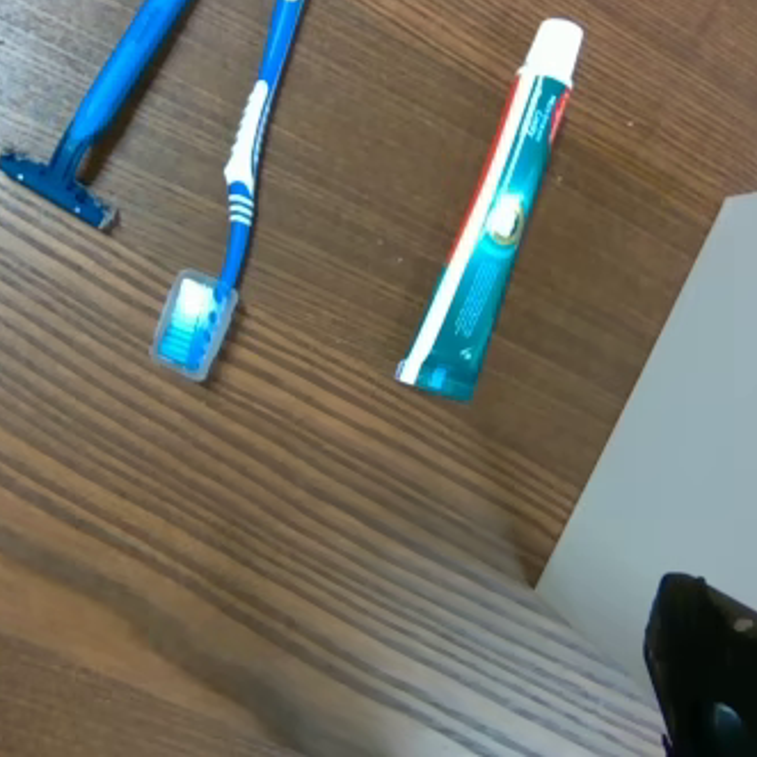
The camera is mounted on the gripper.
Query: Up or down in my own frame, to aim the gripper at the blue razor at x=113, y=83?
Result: up
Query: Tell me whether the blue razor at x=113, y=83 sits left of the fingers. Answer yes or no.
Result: yes
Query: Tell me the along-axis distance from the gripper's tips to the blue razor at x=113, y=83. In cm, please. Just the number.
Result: 19.8
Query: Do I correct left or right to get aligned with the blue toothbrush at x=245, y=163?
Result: left
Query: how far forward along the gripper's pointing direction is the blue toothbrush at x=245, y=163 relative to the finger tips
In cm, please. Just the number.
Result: 19.8
